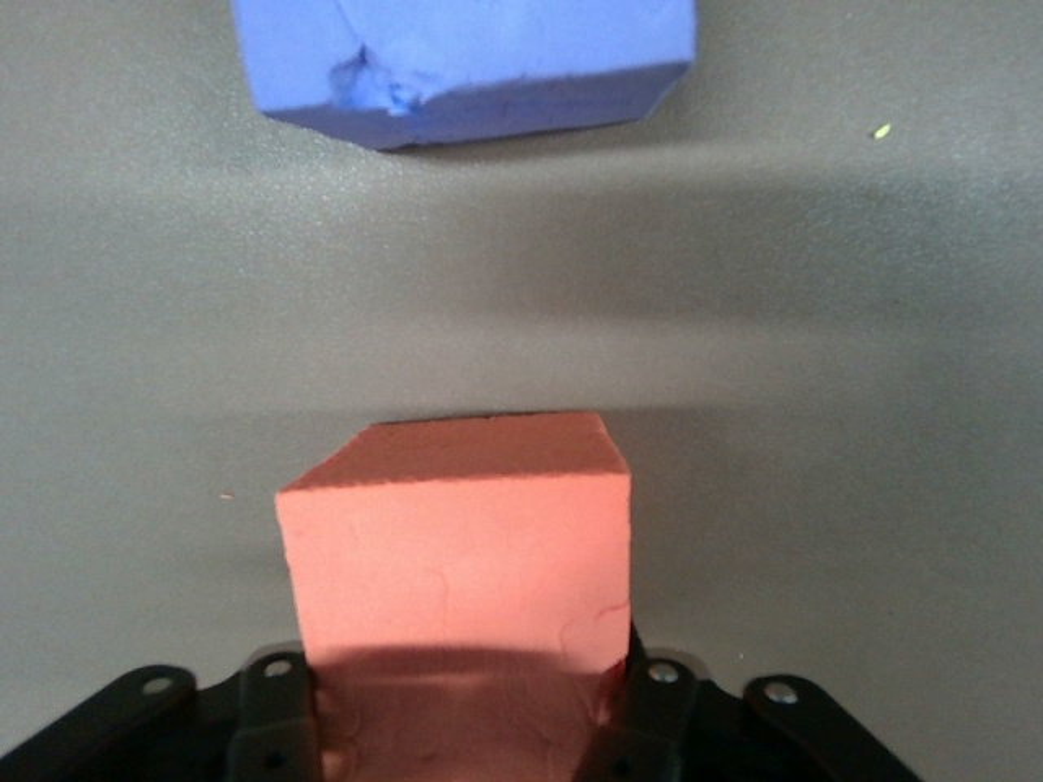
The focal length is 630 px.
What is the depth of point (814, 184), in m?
0.141
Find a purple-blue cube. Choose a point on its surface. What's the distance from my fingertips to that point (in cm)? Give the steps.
Where the fingertips would meet: at (486, 636), depth ≈ 16.4 cm
Purple-blue cube: at (465, 67), depth ≈ 8.5 cm
Forward = object depth - fingertip depth = 8.5 - 16.4 = -7.9 cm
Right of the fingertips ≈ 0.2 cm
Down from the fingertips ≈ -10.7 cm
Distance = √(forward² + right² + down²) = √((-7.9)² + 0.2² + (-10.7)²) = 13.3 cm
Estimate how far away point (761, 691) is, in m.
0.108
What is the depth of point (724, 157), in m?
0.140
